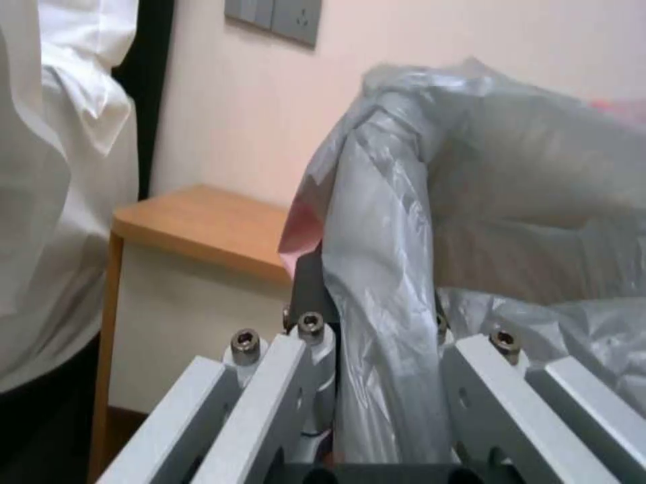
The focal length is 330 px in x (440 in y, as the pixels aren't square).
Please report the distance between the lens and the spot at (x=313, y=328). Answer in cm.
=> 9.6 centimeters.
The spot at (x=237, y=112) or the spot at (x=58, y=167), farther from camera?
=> The spot at (x=237, y=112).
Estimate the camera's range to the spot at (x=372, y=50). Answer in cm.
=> 62.8 centimeters.
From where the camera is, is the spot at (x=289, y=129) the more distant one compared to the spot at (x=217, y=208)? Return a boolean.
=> True
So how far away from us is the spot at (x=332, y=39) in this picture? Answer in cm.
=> 62.1 centimeters.
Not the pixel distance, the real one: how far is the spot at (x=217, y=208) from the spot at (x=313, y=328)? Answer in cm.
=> 41.3 centimeters.
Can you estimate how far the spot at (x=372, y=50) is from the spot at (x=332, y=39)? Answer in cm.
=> 7.7 centimeters.
